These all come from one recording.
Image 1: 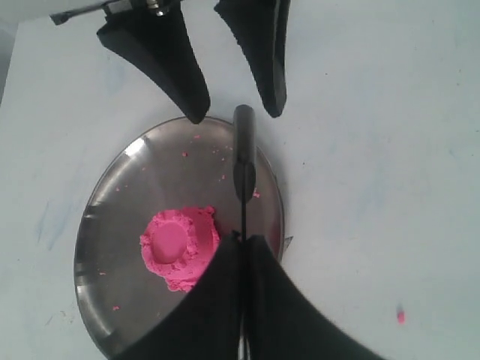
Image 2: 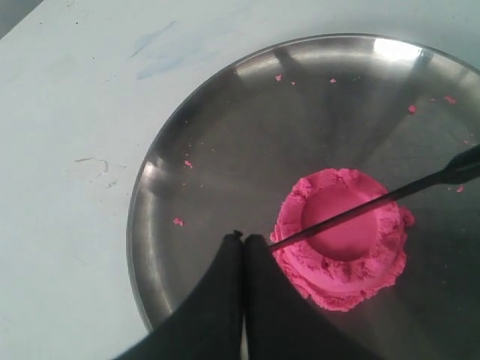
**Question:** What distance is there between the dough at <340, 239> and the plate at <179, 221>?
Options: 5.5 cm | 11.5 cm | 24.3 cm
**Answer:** 11.5 cm

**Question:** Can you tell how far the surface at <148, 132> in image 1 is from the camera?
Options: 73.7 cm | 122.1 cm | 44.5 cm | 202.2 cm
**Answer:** 44.5 cm

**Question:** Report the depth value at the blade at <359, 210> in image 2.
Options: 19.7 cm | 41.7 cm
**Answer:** 19.7 cm

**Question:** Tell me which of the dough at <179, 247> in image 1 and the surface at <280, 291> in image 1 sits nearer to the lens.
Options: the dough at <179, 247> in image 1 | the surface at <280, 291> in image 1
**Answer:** the surface at <280, 291> in image 1

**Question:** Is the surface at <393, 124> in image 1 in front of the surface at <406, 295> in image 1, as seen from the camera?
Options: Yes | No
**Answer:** No

